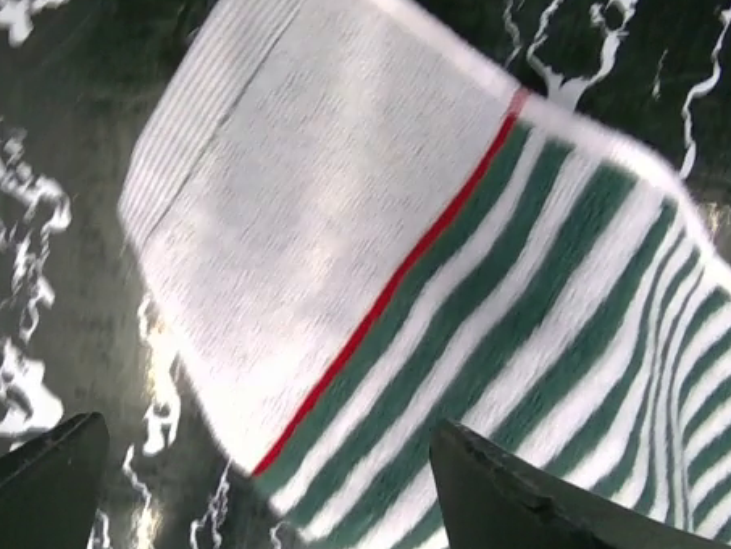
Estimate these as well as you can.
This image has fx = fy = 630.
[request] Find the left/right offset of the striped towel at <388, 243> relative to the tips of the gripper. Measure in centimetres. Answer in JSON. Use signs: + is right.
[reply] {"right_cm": 3.6}
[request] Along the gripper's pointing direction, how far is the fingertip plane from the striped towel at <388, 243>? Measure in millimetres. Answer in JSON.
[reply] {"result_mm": 73}
